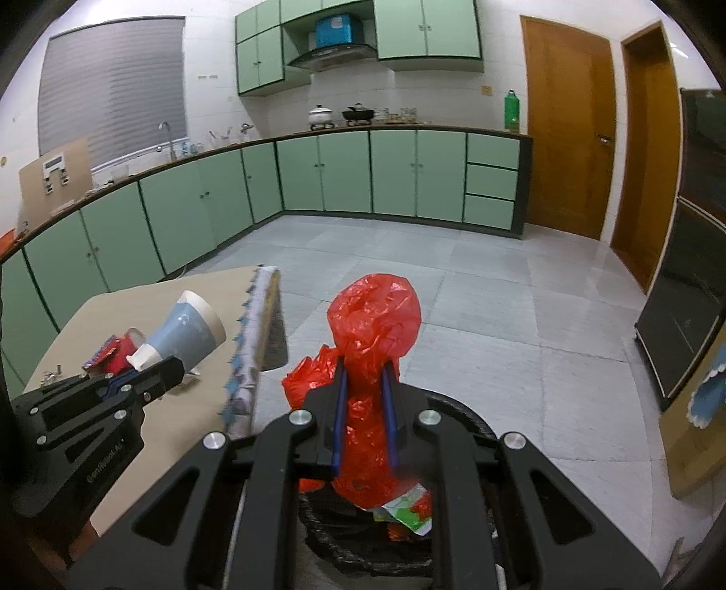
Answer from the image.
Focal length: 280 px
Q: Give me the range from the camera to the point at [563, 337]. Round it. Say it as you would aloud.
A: ninety-three centimetres
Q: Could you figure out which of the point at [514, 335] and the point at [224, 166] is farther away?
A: the point at [224, 166]
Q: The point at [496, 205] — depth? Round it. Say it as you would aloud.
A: one hundred seventy centimetres
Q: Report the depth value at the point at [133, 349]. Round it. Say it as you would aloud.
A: twenty-four centimetres
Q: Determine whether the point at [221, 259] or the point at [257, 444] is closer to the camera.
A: the point at [257, 444]
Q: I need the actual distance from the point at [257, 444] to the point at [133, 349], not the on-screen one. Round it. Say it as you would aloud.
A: thirty-one centimetres
